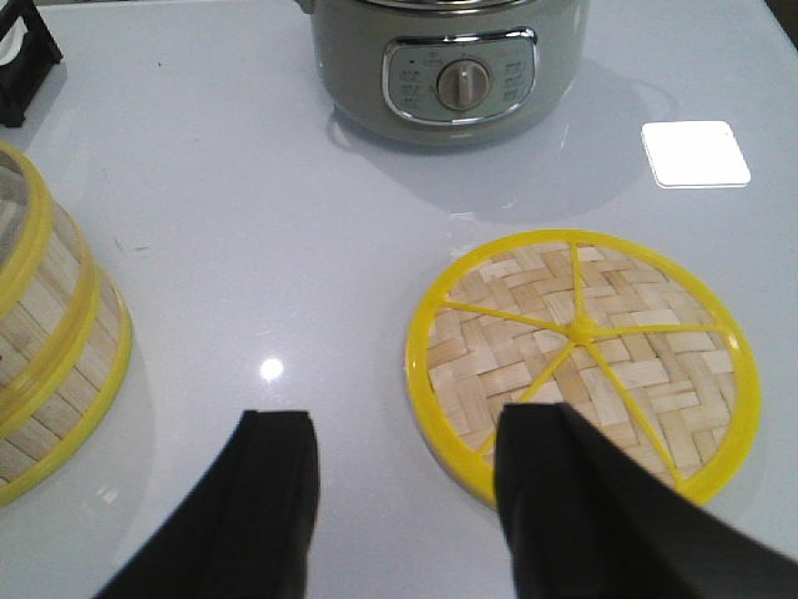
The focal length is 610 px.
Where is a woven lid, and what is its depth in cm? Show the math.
Pixel: (581, 355)
Edges: (405, 368), (756, 366)
Size in the image = √((756 − 405)² + (368 − 366)²) = 351 px
Real size ≈ 22.2 cm
Depth = focal length × real size ÷ size in the image = 610 × 22.2 ÷ 351 = 38.6 cm
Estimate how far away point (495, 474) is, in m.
0.11
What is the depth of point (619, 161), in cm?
53.8
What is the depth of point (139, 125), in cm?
60.1
